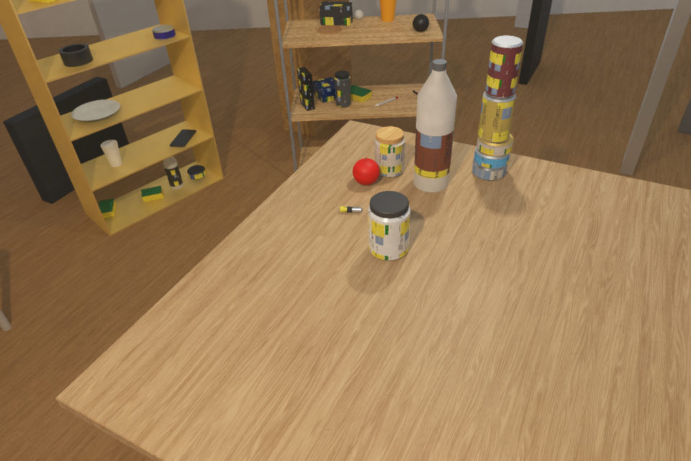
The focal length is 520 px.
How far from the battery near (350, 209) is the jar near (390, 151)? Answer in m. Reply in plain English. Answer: The distance of the jar near (390, 151) from the battery near (350, 209) is about 0.19 m.
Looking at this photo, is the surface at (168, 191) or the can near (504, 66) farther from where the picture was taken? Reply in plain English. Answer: Of the pair the surface at (168, 191) and the can near (504, 66), the one farther out is the surface at (168, 191).
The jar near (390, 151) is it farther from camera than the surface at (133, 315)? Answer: no
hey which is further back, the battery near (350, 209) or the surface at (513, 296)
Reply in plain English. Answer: In this photo, of the battery near (350, 209) and the surface at (513, 296), the more distant one is the battery near (350, 209).
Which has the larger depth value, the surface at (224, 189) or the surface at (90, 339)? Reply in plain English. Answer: Of the surface at (224, 189) and the surface at (90, 339), the one farther from the camera is the surface at (224, 189).
